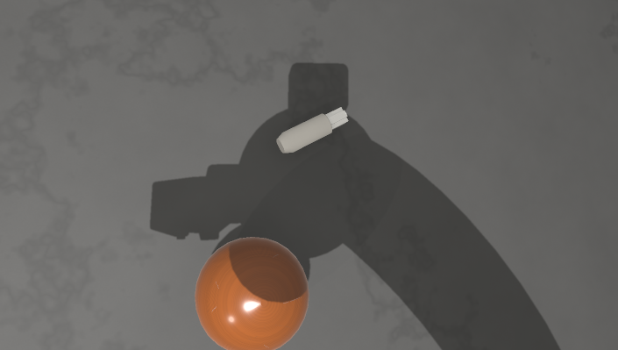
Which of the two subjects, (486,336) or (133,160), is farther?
(486,336)

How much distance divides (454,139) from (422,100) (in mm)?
41

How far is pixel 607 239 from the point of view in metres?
0.372

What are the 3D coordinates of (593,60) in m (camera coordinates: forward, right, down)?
(0.398, 0.265, -0.108)

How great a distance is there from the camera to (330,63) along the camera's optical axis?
313 millimetres

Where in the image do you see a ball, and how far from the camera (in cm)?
[252, 296], 20.5 cm

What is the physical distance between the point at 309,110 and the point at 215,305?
15.7 cm

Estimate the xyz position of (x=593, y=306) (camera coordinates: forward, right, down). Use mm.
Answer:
(356, 239, 111)

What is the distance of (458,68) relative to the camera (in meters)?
0.349

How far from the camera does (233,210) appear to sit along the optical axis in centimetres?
27.4

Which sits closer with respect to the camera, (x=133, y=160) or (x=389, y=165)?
(x=133, y=160)

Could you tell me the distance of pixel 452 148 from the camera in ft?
1.101

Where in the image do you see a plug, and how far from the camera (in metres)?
(310, 131), 0.285 metres

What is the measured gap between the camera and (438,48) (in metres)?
0.346

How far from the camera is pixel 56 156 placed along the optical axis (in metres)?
0.244

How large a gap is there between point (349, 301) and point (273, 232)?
7.4 cm

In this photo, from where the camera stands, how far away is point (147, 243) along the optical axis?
25.4 centimetres

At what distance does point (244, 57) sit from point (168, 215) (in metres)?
0.124
